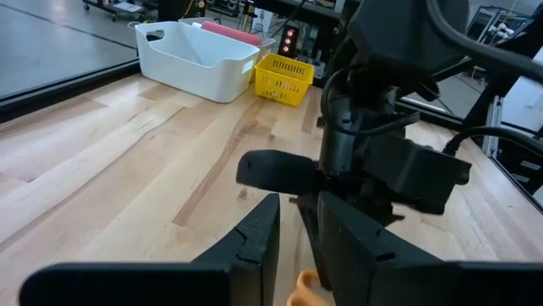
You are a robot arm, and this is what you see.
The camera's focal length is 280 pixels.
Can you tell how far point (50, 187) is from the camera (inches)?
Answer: 9.9
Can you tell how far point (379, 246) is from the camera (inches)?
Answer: 2.5
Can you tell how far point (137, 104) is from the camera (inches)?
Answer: 16.2
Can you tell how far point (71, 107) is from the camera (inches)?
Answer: 14.2
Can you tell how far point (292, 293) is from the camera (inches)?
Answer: 8.8
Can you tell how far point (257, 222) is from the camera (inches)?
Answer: 3.1
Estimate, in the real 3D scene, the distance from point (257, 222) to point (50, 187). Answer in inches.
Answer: 10.4
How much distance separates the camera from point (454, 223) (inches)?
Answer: 14.1
